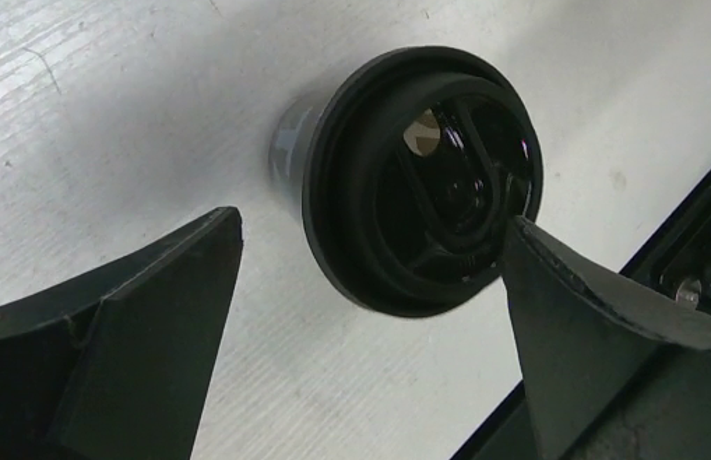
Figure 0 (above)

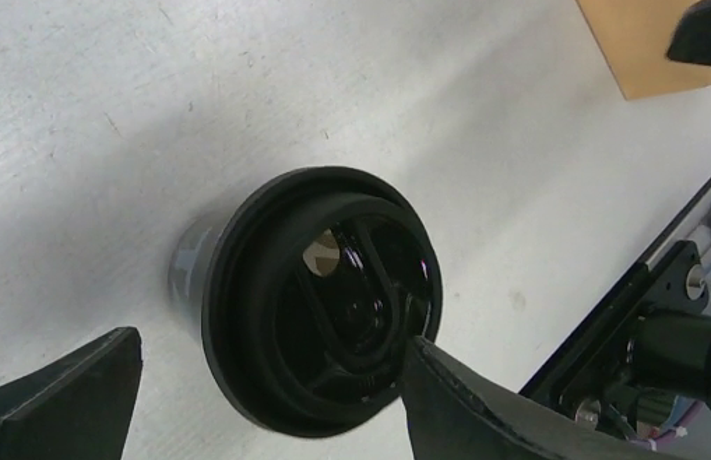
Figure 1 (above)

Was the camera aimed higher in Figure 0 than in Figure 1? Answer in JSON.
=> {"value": "no"}
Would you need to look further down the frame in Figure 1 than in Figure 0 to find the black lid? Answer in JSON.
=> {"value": "yes"}
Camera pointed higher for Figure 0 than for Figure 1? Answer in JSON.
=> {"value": "no"}
